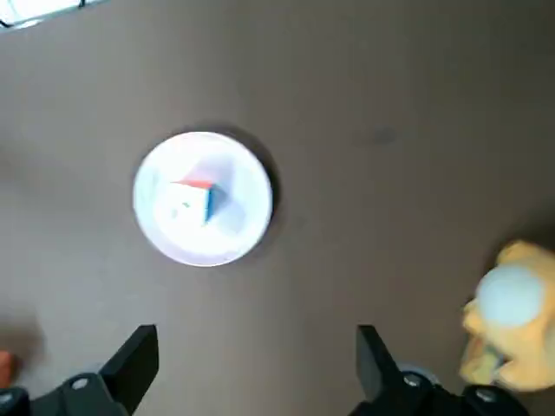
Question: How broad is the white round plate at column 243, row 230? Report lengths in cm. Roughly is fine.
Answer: roughly 20 cm

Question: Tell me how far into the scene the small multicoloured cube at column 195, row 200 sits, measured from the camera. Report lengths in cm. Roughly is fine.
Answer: It's about 42 cm away.

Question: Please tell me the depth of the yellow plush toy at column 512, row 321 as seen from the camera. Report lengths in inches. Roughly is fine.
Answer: Approximately 15 in.

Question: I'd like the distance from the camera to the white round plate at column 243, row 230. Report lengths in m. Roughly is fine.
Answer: Approximately 0.47 m.

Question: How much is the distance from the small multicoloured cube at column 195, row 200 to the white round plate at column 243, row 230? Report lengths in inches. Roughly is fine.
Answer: About 3 in apart.

